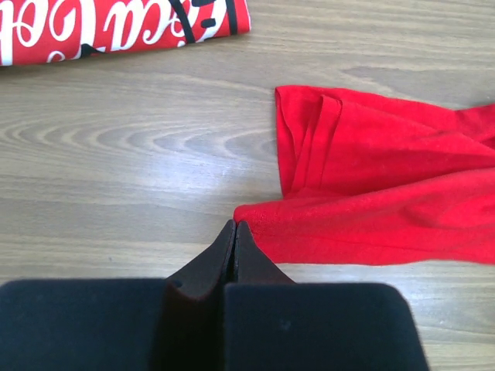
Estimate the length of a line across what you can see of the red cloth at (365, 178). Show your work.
Actual size ≈ 15.6 cm
Opposite edges: (364, 263), (368, 93)
Size in pixels = √((368 − 364)² + (263 − 93)²) = 170 px
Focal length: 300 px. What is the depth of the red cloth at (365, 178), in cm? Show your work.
Depth = focal length × actual size / size in pixels = 300 × 15.6 / 170 = 27.5 cm
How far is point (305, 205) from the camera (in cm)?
26.3
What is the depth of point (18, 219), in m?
0.263
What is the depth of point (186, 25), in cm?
24.7
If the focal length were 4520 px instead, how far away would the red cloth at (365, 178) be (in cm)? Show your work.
Depth = focal length × actual size / size in pixels = 4520 × 15.6 / 170 = 414.8 cm
